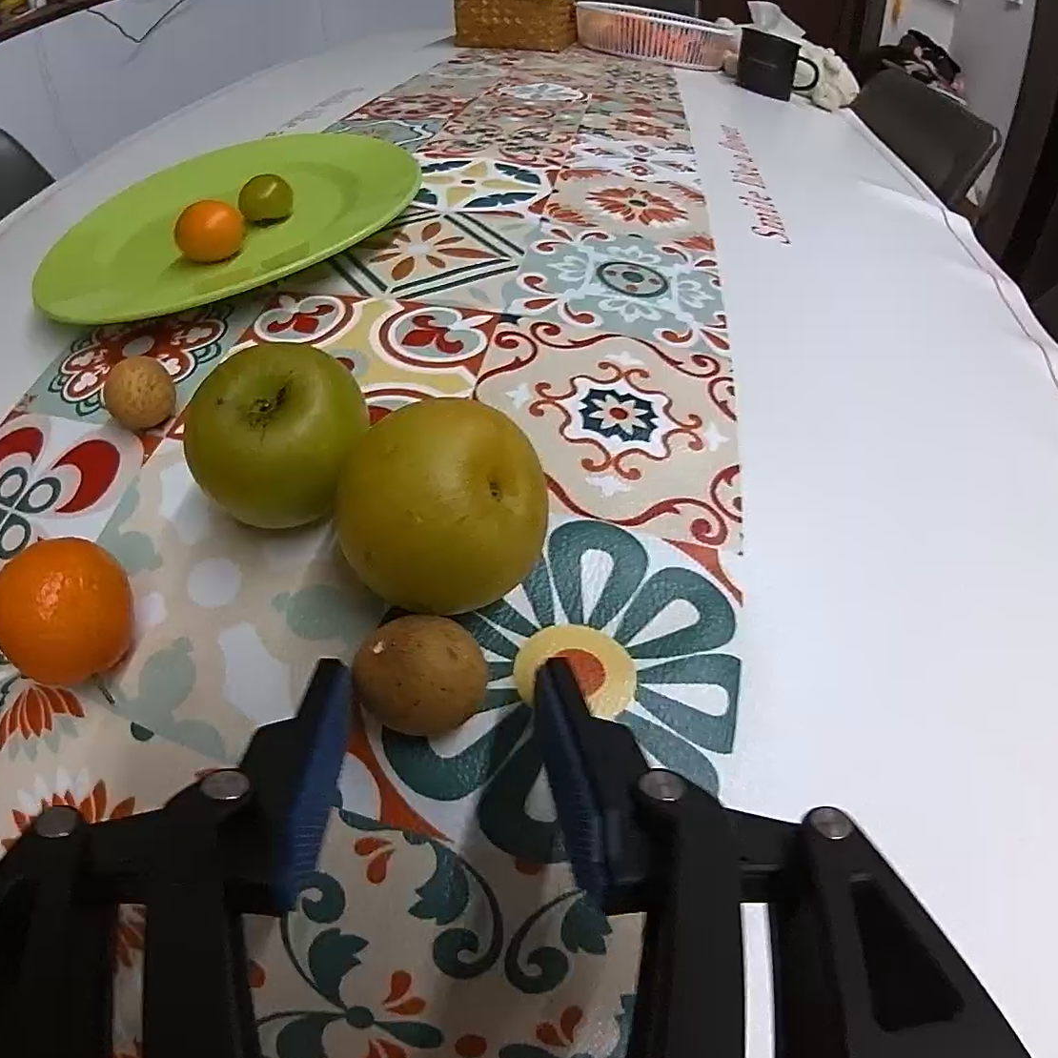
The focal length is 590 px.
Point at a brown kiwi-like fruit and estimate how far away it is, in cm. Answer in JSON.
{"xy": [420, 670], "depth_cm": 11.2}
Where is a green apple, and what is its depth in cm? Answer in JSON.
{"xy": [272, 425], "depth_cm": 13.2}
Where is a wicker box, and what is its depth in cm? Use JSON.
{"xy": [489, 16], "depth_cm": 60.7}
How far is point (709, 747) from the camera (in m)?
0.12
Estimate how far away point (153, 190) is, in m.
0.31
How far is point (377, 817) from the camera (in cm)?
11.7
